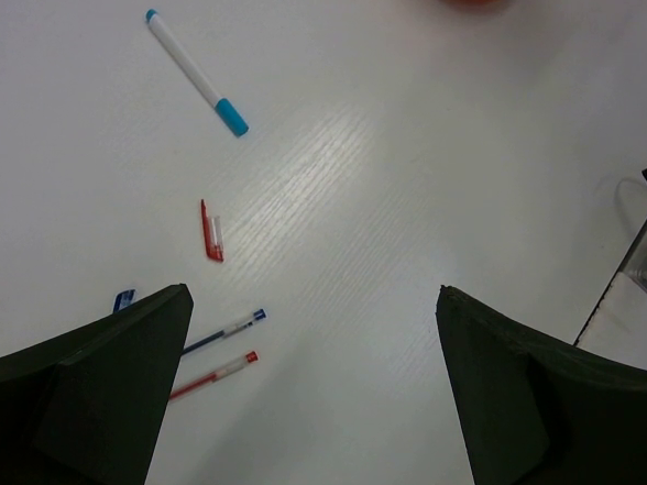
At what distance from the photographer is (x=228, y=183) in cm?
35.0

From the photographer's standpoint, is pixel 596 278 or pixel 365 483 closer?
pixel 365 483

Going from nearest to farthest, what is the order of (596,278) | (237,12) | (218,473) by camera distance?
1. (218,473)
2. (237,12)
3. (596,278)

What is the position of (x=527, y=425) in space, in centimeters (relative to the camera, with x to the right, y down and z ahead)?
(3.9, 3.5, 8.1)

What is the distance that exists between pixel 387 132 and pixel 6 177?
0.303m

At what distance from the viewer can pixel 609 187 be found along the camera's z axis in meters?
0.441

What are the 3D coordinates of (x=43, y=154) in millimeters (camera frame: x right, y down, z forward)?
(-209, -66, 321)

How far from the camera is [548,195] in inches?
16.61

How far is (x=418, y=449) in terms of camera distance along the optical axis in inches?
14.07

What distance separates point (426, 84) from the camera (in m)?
0.406

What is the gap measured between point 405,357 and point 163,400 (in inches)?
10.58

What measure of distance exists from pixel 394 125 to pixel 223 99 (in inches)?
5.98

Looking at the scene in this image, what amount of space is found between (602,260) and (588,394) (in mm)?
437

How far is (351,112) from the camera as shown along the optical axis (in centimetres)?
38.4

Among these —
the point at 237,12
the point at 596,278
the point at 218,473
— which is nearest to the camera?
the point at 218,473

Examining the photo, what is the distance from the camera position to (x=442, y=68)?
41.3 cm

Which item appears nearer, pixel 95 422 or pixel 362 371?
pixel 95 422

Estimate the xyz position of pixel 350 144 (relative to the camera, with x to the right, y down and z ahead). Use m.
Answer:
(0.024, -0.086, 0.379)

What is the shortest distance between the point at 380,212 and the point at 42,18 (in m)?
0.308

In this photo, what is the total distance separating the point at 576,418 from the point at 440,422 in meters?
0.331

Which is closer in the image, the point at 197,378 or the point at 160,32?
the point at 197,378

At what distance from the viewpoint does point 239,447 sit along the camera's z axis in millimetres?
325

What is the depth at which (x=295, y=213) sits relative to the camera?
36.0 centimetres
